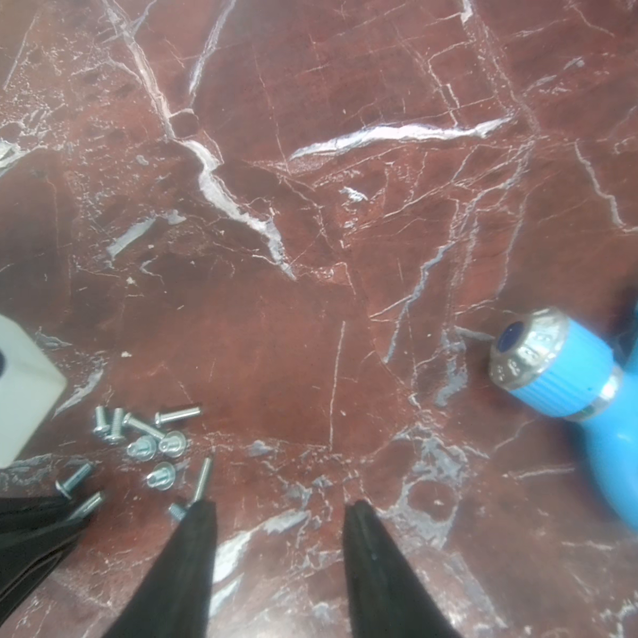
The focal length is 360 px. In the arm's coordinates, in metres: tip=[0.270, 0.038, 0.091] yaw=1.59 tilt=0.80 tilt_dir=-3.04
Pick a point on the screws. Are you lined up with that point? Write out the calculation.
Screws: pixel (146, 443)
Going straight down, the gripper lands at: (295, 488)
Offset right in the picture ≈ -0.075 m
Offset up in the picture ≈ 0.018 m
Picture right, in the arm's axes = (cos(yaw), sin(yaw)) = (cos(1.59), sin(1.59)) = (-0.019, 1.000)
Picture up, in the arm's axes = (-sin(yaw), cos(yaw)) = (-1.000, -0.019)
Move = offset right × picture right + offset up × picture up = -0.075 × (-0.019, 1.000) + 0.018 × (-1.000, -0.019) = (-0.017, -0.075) m
New position = tip + move = (0.270, 0.038) + (-0.017, -0.075) = (0.253, -0.037) m
Distance to move = √((-0.017)² + (-0.075)²) = 0.077 m
Lined up (within 0.02 m)? 0.077 ≥ 0.02, so no
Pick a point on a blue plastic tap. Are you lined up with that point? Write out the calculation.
Blue plastic tap: pixel (593, 376)
Going straight down, the gripper lands at: (295, 488)
Offset right in the picture ≈ 0.118 m
Offset up in the picture ≈ 0.042 m
Picture right, in the arm's axes = (cos(yaw), sin(yaw)) = (cos(1.59), sin(1.59)) = (-0.019, 1.000)
Picture up, in the arm's axes = (-sin(yaw), cos(yaw)) = (-1.000, -0.019)
Move = offset right × picture right + offset up × picture up = 0.118 × (-0.019, 1.000) + 0.042 × (-1.000, -0.019) = (-0.044, 0.117) m
New position = tip + move = (0.270, 0.038) + (-0.044, 0.117) = (0.226, 0.155) m
Distance to move = √((-0.044)² + 0.117²) = 0.125 m
Lined up (within 0.02 m)? 0.125 ≥ 0.02, so no
